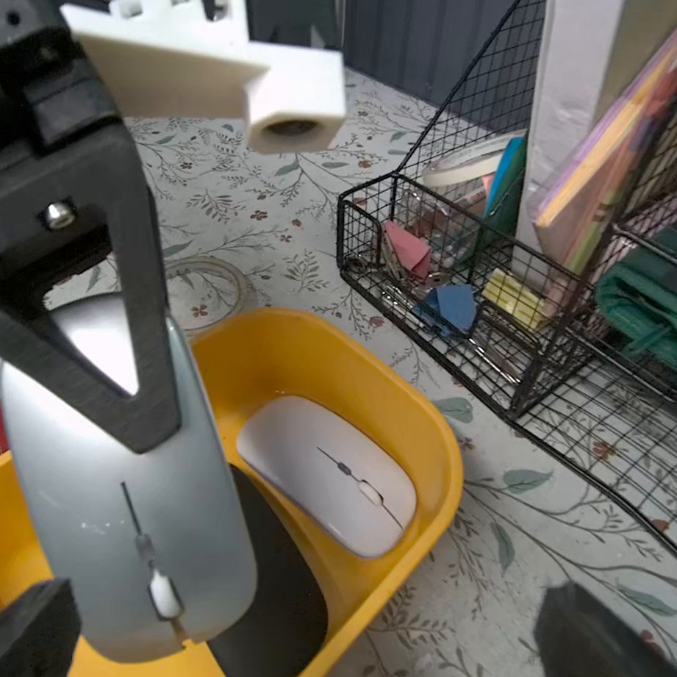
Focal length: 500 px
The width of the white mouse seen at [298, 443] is 2.1 inches.
